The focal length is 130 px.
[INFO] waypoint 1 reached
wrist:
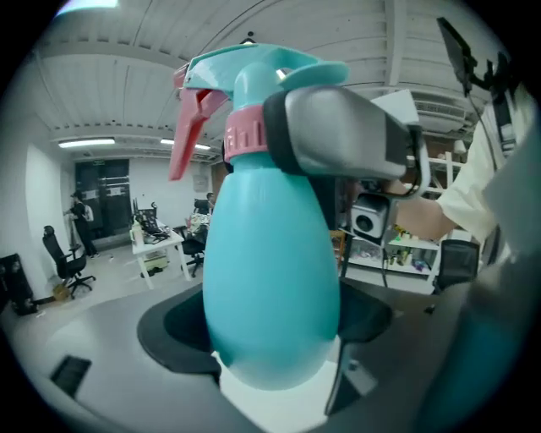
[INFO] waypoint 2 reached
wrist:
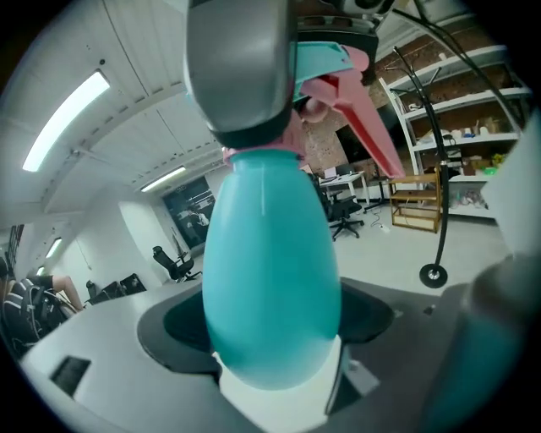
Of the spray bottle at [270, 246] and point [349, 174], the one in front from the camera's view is the spray bottle at [270, 246].
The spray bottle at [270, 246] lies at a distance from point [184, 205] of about 550.3cm.
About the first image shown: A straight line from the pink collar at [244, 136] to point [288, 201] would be 4.5cm long.
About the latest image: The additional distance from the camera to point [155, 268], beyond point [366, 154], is 43.7cm.
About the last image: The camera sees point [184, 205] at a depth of 444.0cm.
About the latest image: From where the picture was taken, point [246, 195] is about 6.4cm away.
